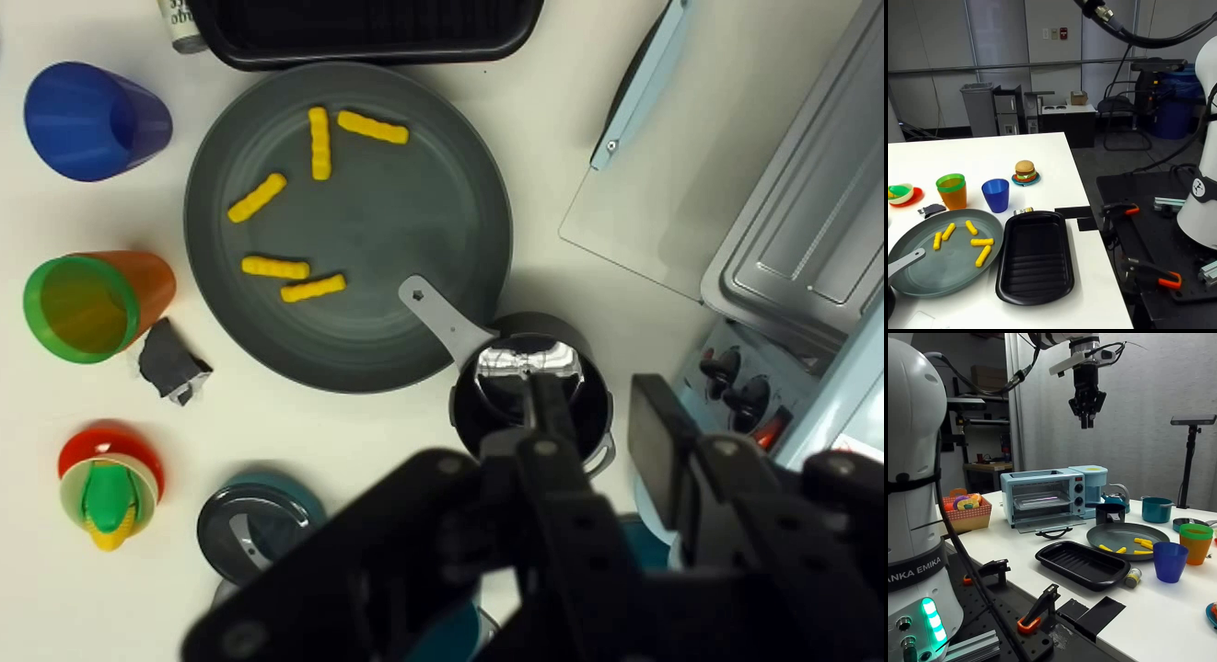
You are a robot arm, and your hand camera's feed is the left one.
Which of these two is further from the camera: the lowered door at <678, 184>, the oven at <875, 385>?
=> The lowered door
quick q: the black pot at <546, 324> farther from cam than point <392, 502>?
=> Yes
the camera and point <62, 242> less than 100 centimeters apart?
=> Yes
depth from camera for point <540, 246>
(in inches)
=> Around 21.2 inches
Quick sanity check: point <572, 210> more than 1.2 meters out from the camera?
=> No
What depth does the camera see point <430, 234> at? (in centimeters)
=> Around 53.8 centimeters
